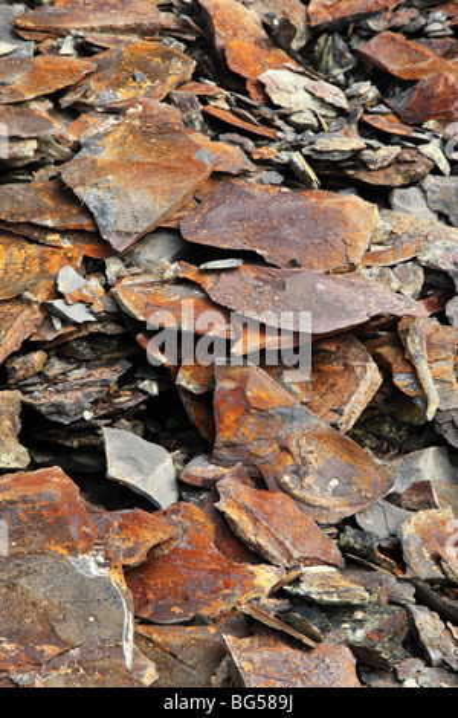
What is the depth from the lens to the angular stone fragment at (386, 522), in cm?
418.0
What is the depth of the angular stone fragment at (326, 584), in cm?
338.1
